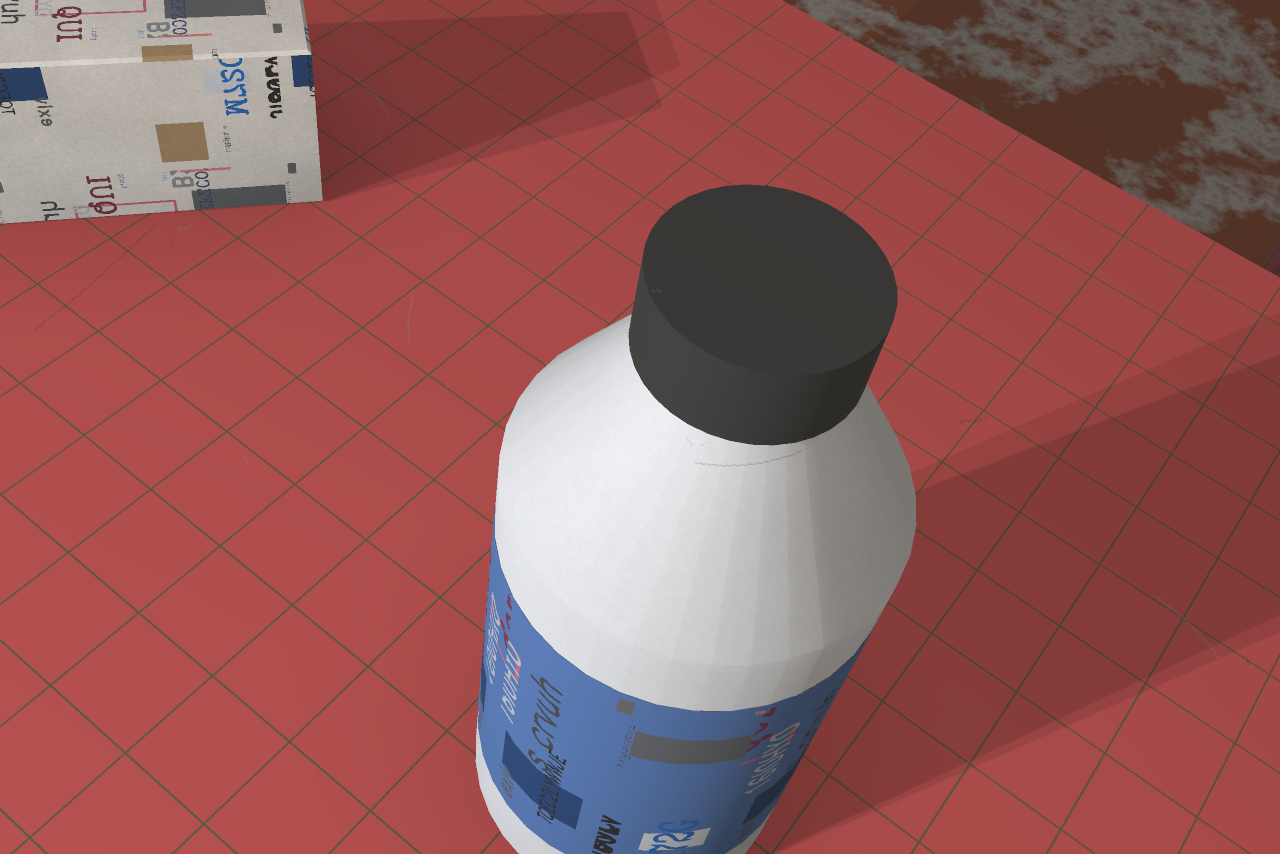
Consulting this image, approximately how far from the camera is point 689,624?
169 mm

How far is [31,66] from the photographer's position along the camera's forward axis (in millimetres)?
288

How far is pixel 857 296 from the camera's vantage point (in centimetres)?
15.6

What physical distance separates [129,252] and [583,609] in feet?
0.65

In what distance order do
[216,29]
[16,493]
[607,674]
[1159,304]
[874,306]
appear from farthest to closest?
[1159,304] → [216,29] → [16,493] → [607,674] → [874,306]

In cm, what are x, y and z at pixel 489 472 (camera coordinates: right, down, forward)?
(-3.3, 1.0, 29.6)

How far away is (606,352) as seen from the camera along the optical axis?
17.4cm

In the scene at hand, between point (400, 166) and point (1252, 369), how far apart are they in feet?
0.74

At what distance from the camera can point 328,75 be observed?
0.37 metres

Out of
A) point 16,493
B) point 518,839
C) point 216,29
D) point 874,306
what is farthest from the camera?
point 216,29

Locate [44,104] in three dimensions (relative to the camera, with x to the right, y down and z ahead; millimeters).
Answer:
(-130, -71, 297)

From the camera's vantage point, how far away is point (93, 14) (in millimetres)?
300

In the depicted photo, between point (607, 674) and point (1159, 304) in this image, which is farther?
point (1159, 304)

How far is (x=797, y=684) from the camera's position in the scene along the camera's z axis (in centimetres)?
18.2

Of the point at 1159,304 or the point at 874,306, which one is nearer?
the point at 874,306

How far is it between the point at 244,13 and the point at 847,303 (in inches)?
8.09

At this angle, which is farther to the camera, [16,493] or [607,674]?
[16,493]

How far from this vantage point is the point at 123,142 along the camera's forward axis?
0.31m

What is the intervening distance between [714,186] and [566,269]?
52 millimetres

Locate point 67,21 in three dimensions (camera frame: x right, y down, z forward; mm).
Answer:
(-126, -89, 298)

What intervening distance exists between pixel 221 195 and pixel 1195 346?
0.814ft

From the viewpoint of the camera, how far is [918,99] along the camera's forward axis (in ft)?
1.30

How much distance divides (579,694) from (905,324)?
18.1cm
